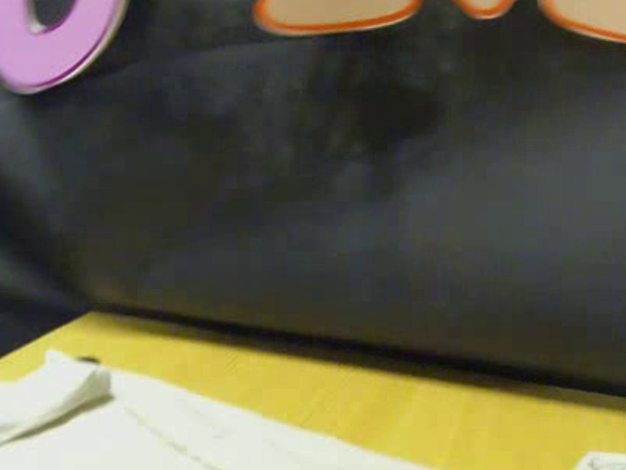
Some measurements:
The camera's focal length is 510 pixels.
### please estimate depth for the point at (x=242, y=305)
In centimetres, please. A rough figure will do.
56 cm.

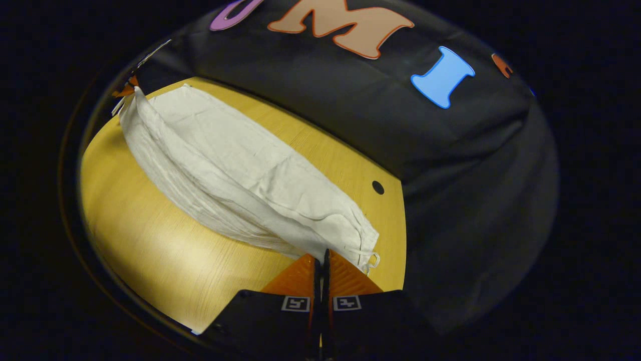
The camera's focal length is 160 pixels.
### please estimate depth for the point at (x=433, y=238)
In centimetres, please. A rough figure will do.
52 cm.

